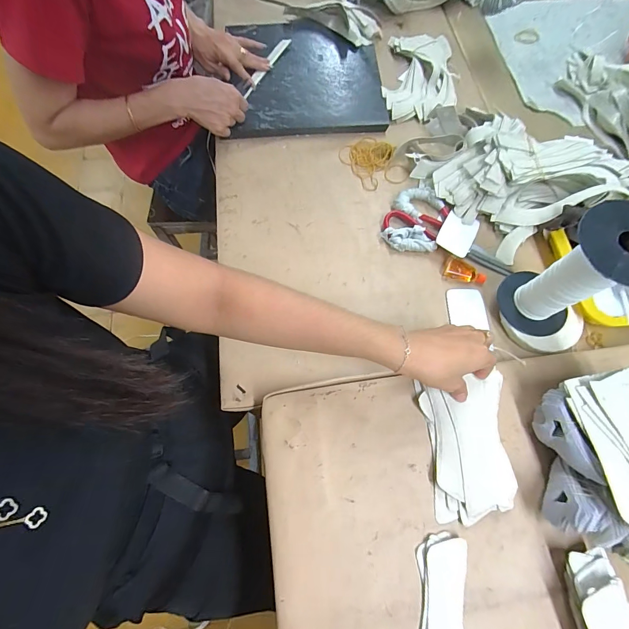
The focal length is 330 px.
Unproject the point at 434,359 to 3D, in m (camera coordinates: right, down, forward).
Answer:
(0.118, 0.044, 0.328)

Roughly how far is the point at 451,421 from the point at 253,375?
0.258 meters

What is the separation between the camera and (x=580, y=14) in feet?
2.444

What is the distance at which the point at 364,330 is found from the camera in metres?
0.332

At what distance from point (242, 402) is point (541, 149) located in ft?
2.070

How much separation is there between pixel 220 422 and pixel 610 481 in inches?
17.86

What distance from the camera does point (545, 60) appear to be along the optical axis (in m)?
0.717

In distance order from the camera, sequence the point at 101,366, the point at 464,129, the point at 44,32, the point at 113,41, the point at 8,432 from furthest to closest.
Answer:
1. the point at 464,129
2. the point at 113,41
3. the point at 44,32
4. the point at 101,366
5. the point at 8,432

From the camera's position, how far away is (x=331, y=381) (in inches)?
17.03

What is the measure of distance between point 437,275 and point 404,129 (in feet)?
1.001

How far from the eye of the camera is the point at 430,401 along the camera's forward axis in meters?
0.408

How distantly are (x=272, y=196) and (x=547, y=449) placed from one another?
1.733ft

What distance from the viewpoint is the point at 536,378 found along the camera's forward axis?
0.427 meters

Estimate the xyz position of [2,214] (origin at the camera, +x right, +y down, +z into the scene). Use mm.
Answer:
(-164, -53, 175)

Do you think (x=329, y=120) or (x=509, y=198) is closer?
(x=509, y=198)

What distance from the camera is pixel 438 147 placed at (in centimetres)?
60.2

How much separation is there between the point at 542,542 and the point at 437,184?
0.504 meters

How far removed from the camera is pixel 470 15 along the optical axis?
774mm

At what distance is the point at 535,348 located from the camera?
0.461 m

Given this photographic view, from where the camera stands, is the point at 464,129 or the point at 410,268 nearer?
the point at 410,268

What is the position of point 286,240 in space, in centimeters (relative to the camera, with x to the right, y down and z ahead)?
(-4.5, -11.9, 53.5)

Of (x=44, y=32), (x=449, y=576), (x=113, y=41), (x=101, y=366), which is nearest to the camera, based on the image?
(x=101, y=366)
